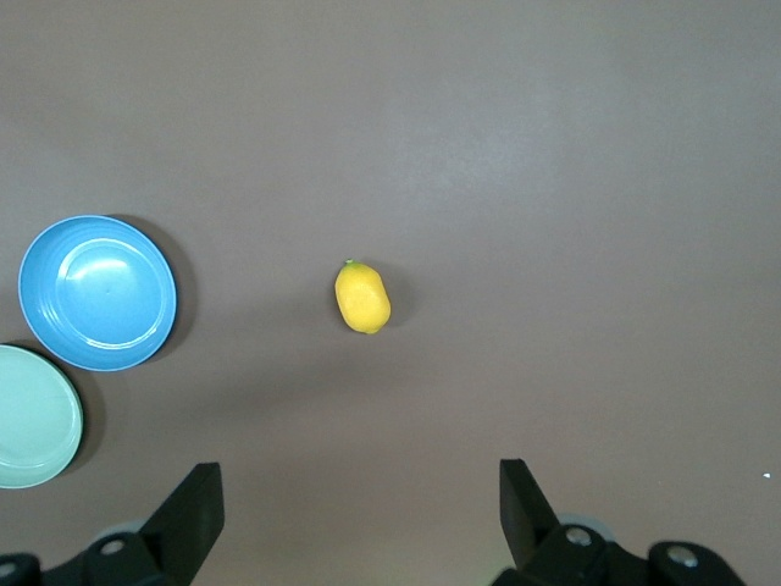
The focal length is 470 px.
Query: So how long's the yellow lemon, in millimeters?
Result: approx. 92 mm
Query: Estimate the camera's range to the empty mint-green plate @ [33, 414]. (Unit: millimeters)
Result: approx. 616 mm
Query: the yellow lemon how wide
(Unit: millimeters)
Result: approx. 61 mm
Query: Estimate how far from the lens the empty blue plate @ [98, 293] is. (Unit: millimeters)
Result: approx. 597 mm
